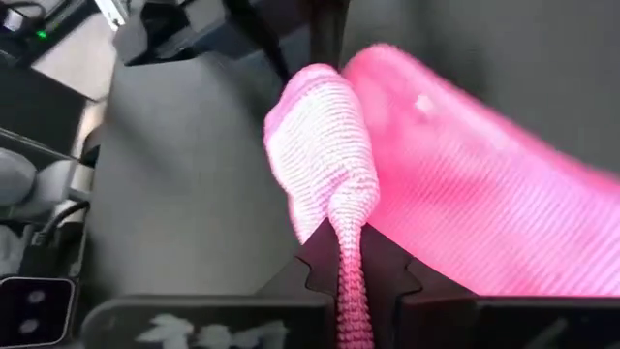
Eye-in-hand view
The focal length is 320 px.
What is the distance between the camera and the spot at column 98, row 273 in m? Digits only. 0.230
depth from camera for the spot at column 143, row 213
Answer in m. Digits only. 0.228
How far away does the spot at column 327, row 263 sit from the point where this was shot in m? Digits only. 0.070
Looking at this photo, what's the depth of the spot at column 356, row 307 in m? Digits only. 0.078
